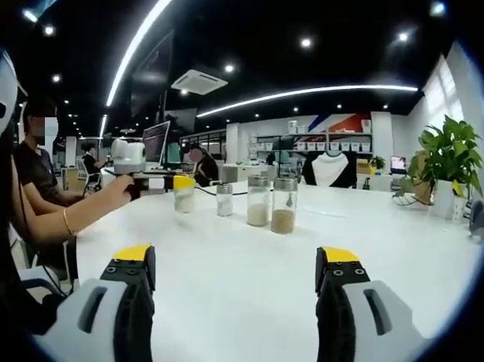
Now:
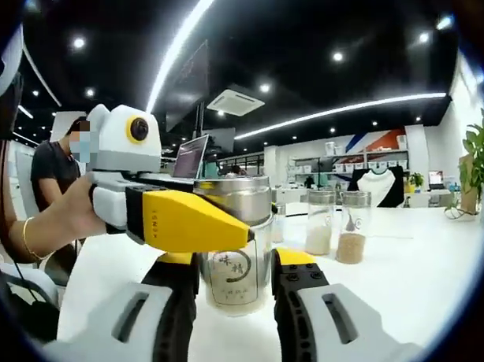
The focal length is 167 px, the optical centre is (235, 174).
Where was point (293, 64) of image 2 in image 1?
[260, 47]
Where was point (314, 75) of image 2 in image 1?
[281, 58]
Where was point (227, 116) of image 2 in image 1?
[190, 95]
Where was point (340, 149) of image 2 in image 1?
[302, 128]
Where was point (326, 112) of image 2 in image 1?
[290, 92]
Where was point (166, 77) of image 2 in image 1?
[132, 58]
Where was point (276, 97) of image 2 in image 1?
[240, 77]
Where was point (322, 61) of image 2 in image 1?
[290, 47]
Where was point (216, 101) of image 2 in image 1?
[179, 81]
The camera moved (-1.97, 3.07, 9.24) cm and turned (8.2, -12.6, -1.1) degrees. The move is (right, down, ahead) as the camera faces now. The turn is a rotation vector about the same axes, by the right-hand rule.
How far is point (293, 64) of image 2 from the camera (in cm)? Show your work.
Same point in image 1: (260, 47)
Lens distortion: too large to triangulate
Depth ≈ 225.4 cm
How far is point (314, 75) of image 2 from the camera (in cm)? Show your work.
Same point in image 1: (281, 58)
Lens distortion: too large to triangulate
Depth ≈ 243.3 cm
